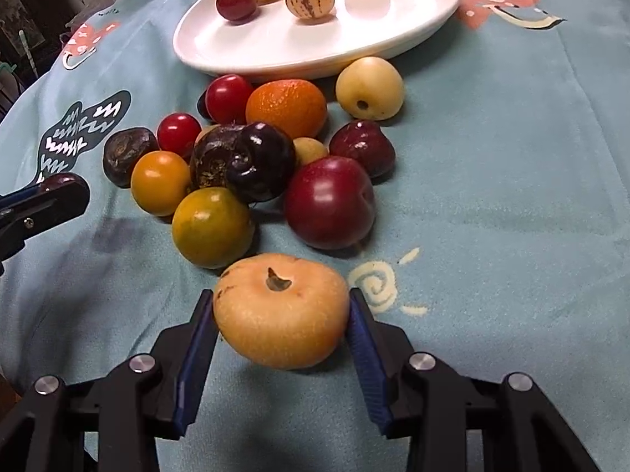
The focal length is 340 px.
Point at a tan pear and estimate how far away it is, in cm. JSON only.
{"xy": [282, 317], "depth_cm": 9.6}
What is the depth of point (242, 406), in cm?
12.4
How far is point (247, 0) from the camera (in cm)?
27.6
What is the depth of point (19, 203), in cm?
12.8
